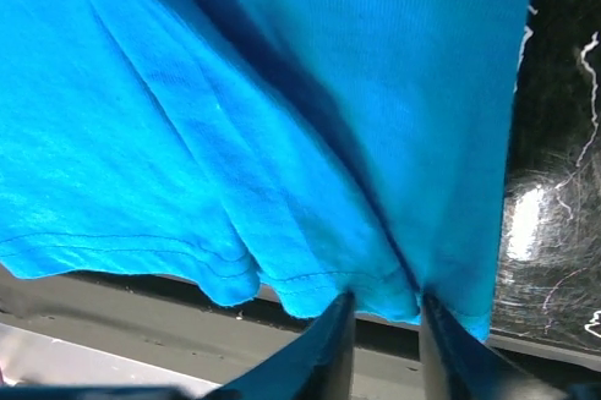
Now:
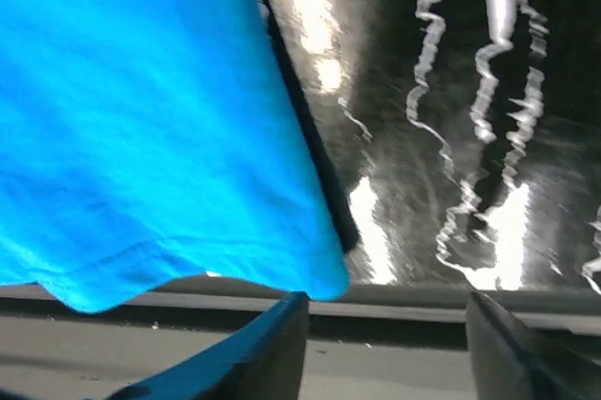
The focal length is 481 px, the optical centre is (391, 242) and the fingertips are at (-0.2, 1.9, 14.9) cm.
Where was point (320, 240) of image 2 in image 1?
[484, 305]
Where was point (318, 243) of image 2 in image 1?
[482, 307]
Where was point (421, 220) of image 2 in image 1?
[586, 295]
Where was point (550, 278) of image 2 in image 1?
out of view
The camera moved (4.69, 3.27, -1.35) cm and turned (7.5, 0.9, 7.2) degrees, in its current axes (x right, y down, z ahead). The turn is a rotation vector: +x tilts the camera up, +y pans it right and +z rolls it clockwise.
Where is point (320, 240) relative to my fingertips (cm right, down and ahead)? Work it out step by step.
Match in image 1: (484, 305)
Lens distortion: small
With the camera's turn undone = (484, 305) rotated by (-7.5, -0.9, -7.2) degrees = (490, 358)
Parallax in x = 490 − 320 = 170 px
Pixels from centre = 490 − 391 = 99 px
Depth = (focal length × move right − pixels from centre × move ahead) / parallax = (481 × 4.69 − 99 × (-1.35)) / 170 = (2255.89 − (-133.65)) / 170 = 2389.54 / 170 = 14.1 cm
Right of the camera = (x − centre x) × depth / focal length = (320 − 391) × 14.1 / 481 = -2.1 cm
Down from the camera = (y − centre y) × depth / focal length = (240 − 242) × 14.1 / 481 = -0.1 cm
Offset = (right, down, depth) − fingertips = (-2.1, -0.1, 14.1) − (-0.2, 1.9, 14.9) = (-1.9, -2.0, -0.8) cm
Between the fingers? no
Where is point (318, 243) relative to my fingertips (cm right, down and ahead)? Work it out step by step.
Match in image 1: (482, 307)
Lens distortion: small
With the camera's turn undone = (482, 307) rotated by (-7.5, -0.9, -7.2) degrees = (488, 360)
Parallax in x = 488 − 318 = 170 px
Pixels from centre = 488 − 391 = 97 px
Depth = (focal length × move right − pixels from centre × move ahead) / parallax = (481 × 4.69 − 97 × (-1.35)) / 170 = (2255.89 − (-130.95)) / 170 = 2386.84 / 170 = 14.0 cm
Right of the camera = (x − centre x) × depth / focal length = (318 − 391) × 14.0 / 481 = -2.1 cm
Down from the camera = (y − centre y) × depth / focal length = (243 − 242) × 14.0 / 481 = 0.0 cm
Offset = (right, down, depth) − fingertips = (-2.1, 0.0, 14.0) − (-0.2, 1.9, 14.9) = (-1.9, -1.9, -0.9) cm
Between the fingers? no
